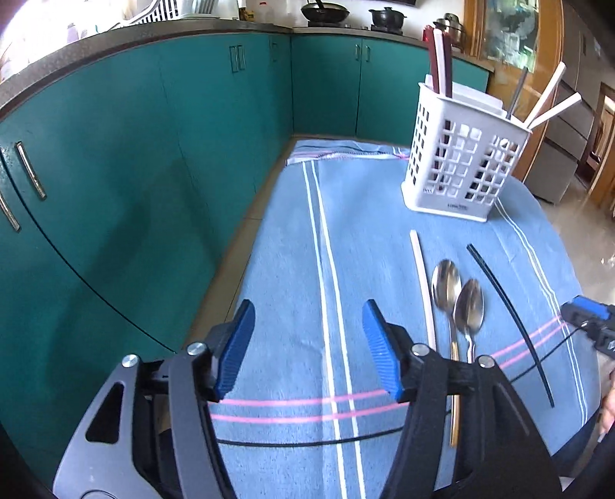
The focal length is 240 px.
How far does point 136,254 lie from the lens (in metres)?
0.393

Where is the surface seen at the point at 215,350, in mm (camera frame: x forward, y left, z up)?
(74, 33, -38)

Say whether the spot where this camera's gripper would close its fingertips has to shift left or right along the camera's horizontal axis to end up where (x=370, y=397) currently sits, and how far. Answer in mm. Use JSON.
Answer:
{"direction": "right", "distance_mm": 49}

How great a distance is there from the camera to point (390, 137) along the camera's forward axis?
1424 millimetres

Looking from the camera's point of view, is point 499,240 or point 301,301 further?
point 499,240

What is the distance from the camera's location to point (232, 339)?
0.082 meters

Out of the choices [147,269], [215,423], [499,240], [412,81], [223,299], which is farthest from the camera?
[412,81]

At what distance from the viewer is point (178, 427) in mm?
39

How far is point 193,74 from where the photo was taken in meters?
0.432

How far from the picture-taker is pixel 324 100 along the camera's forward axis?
1.310 m

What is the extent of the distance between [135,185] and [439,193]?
51.8cm

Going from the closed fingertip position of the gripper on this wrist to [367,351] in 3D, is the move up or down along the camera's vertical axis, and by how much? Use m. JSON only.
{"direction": "down", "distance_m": 0.055}

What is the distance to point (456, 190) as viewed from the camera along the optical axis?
0.842 feet

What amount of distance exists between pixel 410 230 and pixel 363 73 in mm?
1343

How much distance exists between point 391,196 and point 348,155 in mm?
115

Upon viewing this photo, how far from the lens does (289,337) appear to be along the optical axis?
18.8 cm

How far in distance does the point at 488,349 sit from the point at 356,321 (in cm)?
14.4

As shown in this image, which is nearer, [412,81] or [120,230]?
[120,230]

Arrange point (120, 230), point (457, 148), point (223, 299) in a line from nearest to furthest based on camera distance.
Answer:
point (457, 148) < point (120, 230) < point (223, 299)

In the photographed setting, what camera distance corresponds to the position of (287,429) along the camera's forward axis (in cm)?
13.6

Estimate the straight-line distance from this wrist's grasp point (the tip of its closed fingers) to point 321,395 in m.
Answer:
0.086

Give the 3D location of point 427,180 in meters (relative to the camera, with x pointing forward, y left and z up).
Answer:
(0.256, -0.146, 0.077)

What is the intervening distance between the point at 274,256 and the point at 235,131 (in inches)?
26.33

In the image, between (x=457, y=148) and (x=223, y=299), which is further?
(x=223, y=299)

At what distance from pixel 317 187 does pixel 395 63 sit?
132.6 centimetres

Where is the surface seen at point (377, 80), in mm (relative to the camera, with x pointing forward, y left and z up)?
(1141, -422, 999)

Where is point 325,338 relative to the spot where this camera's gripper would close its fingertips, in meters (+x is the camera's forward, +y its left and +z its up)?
(0.057, -0.015, -0.045)
